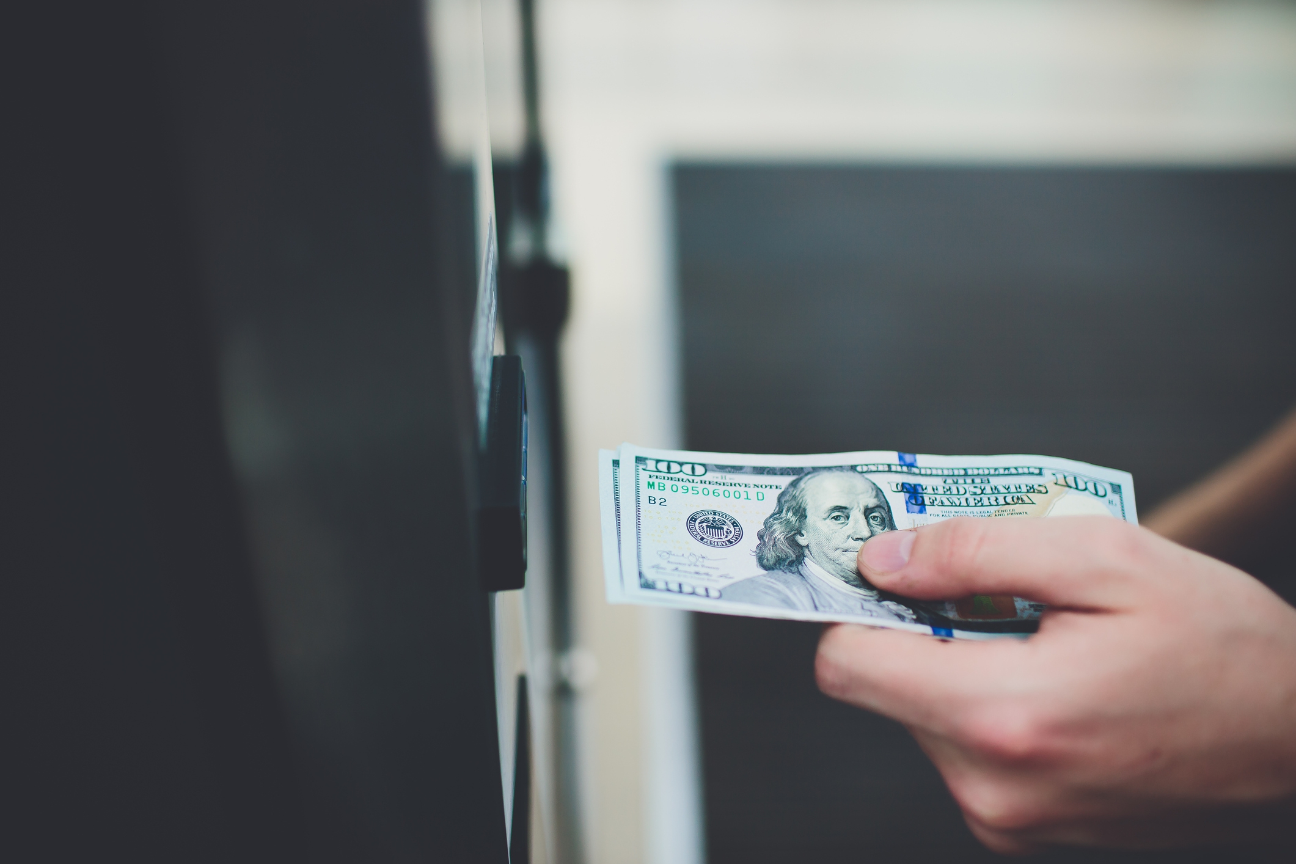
Q1. What is the depth value of the hundred dollar bill at (820, 530)? Tell me briefly.
A1. I'd estimate 31.5 cm.

